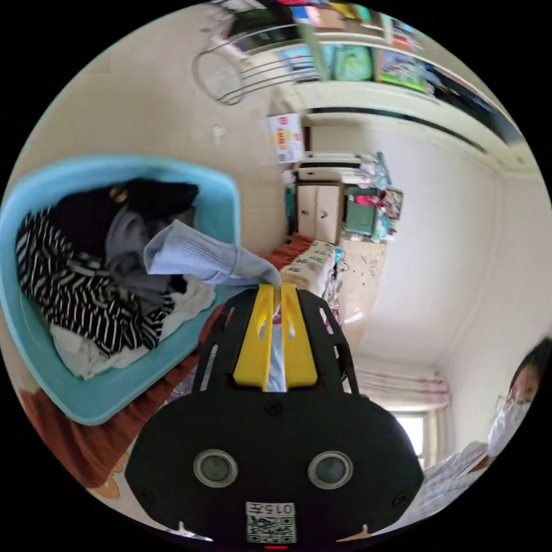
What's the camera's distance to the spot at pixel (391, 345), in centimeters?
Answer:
About 203.8 centimeters.
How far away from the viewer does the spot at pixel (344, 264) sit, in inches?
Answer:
About 58.9 inches.
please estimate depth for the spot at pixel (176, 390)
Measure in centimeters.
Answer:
About 23.3 centimeters.
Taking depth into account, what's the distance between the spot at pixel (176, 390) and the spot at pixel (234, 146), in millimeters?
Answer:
About 1005 millimeters.
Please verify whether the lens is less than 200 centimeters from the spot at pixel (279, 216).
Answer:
Yes.
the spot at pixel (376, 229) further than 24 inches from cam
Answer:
Yes.
